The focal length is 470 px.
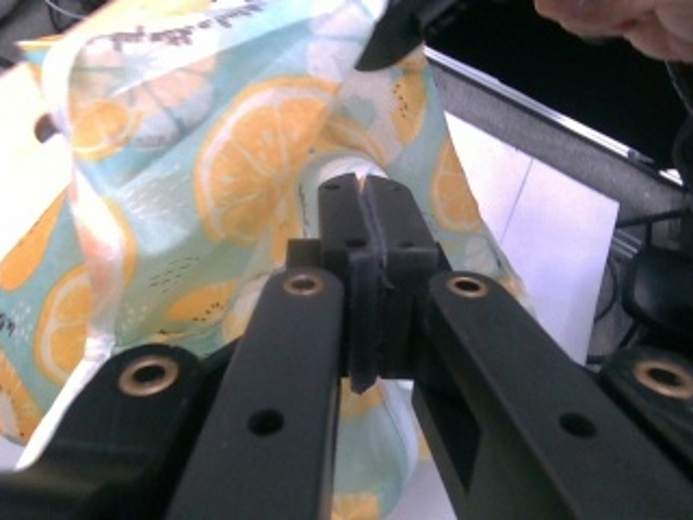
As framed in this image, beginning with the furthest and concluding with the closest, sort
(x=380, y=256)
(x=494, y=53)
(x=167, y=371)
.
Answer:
(x=494, y=53), (x=380, y=256), (x=167, y=371)

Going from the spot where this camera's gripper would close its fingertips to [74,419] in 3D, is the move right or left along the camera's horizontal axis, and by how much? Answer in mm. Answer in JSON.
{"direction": "left", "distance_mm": 31}

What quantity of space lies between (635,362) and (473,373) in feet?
0.073

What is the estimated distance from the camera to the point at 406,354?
0.297ft

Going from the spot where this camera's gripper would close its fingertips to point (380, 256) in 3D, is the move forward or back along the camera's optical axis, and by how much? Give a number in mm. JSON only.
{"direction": "back", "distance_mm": 22}

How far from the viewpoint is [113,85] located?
0.389 ft

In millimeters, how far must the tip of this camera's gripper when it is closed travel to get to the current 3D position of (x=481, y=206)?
393

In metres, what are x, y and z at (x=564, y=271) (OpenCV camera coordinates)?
(0.209, 0.011, 0.460)

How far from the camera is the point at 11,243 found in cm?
33.3

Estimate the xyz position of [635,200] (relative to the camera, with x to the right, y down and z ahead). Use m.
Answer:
(0.937, -0.194, 1.557)

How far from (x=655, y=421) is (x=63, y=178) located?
0.415 metres

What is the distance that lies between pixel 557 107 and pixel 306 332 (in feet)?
5.586

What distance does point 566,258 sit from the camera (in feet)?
1.536

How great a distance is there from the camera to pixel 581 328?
1.425 feet

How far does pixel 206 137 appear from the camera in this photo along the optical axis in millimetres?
127

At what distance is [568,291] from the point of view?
451 mm

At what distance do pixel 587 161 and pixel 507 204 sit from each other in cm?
130.8

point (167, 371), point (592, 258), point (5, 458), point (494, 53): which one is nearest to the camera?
point (167, 371)

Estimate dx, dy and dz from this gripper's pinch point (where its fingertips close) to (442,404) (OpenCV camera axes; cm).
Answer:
(1.6, 2.9, -2.7)

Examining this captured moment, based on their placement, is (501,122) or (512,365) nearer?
(512,365)

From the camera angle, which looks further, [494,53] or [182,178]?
[494,53]

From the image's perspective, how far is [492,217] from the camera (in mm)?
470

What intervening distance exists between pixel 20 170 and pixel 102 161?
31.1 centimetres

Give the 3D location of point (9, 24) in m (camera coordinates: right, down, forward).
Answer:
(-0.906, -0.633, 1.218)

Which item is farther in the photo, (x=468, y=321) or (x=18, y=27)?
(x=18, y=27)

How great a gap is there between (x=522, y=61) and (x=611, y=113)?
1.057ft

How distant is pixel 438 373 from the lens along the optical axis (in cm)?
8.0
